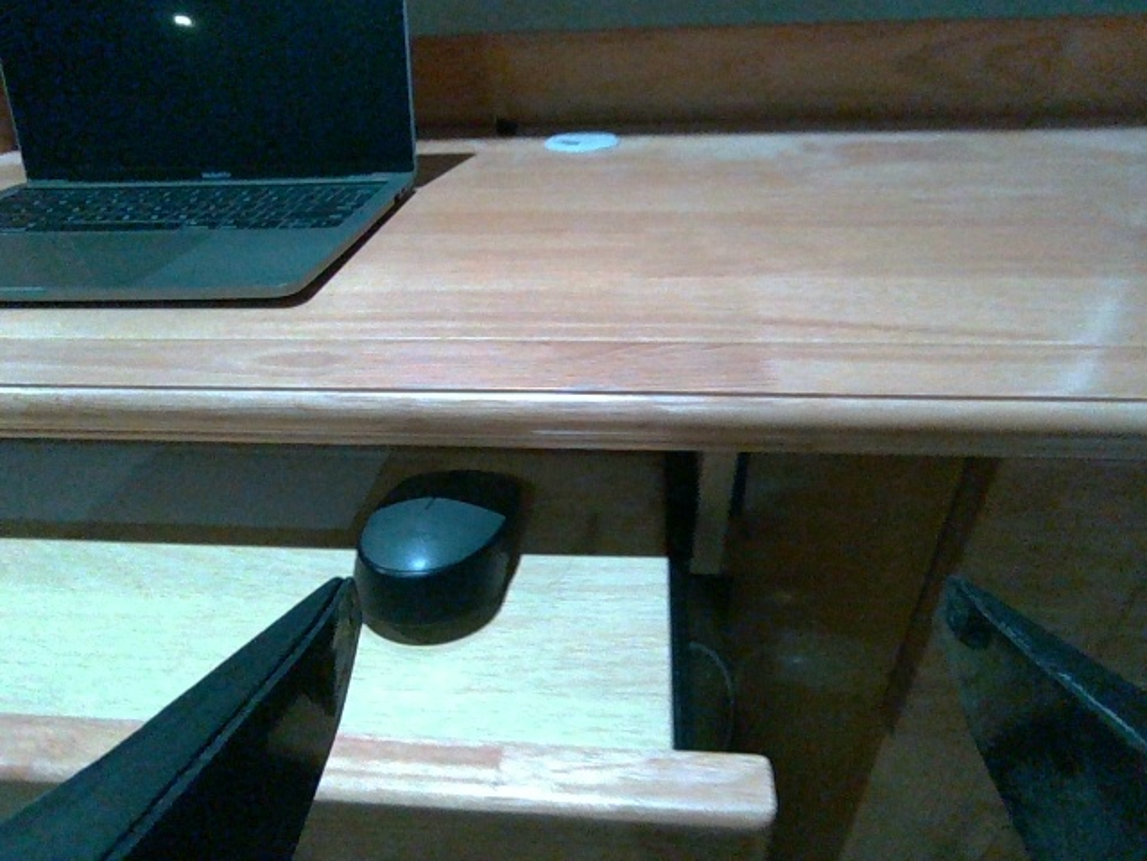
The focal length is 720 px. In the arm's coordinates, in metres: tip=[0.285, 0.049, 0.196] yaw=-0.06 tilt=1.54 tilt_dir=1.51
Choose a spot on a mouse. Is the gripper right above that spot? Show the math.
Mouse: pixel (436, 556)
Going straight down, the gripper lands at: (644, 833)
Gap right in the image ≈ -0.068 m
Gap up in the image ≈ 0.127 m
Image right, in the arm's axes = (cos(yaw), sin(yaw)) = (cos(-0.06), sin(-0.06)) = (0.998, -0.060)
Image up, in the arm's axes = (-sin(yaw), cos(yaw)) = (0.060, 0.998)
Move = gap right × image right + gap up × image up = -0.068 × (0.998, -0.060) + 0.127 × (0.060, 0.998) = (-0.060, 0.131) m
Target = tip + move = (0.285, 0.049) + (-0.060, 0.131) = (0.225, 0.180) m
Distance to move = √((-0.060)² + 0.131²) = 0.144 m
Lined up (within 0.02 m)? 0.144 ≥ 0.02, so no
